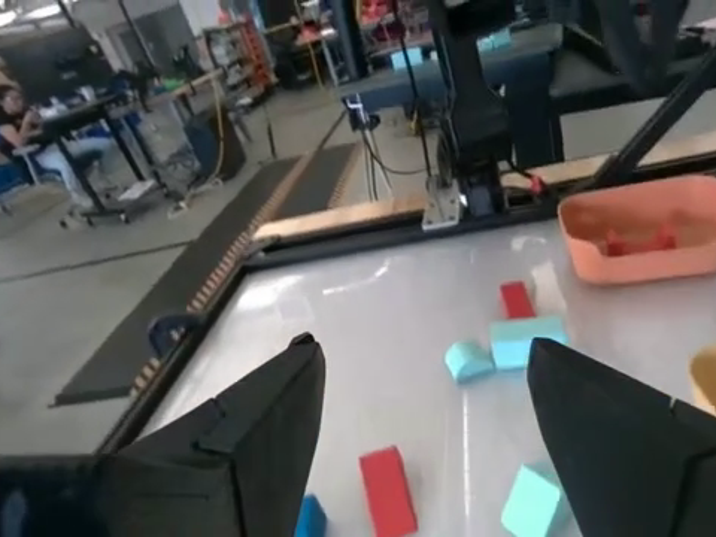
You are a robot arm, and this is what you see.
Depth reading at the orange bin near (652, 228)?
Answer:
1.6 feet
Depth reading at the spot at pixel (155, 69)?
Answer:
13.5 feet
Depth reading at the spot at pixel (176, 306)?
Answer:
8.0 feet
Depth reading at the spot at pixel (140, 29)?
Answer:
13.1 feet
Depth reading at the spot at pixel (11, 70)?
Answer:
11.1 feet
Depth reading at the spot at pixel (418, 513)?
Answer:
1.1 feet
